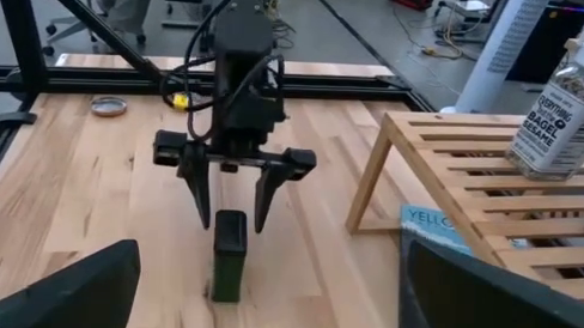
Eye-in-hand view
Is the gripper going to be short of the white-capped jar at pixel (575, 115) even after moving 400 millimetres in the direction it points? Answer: no
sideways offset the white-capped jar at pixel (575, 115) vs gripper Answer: right 24.1 centimetres
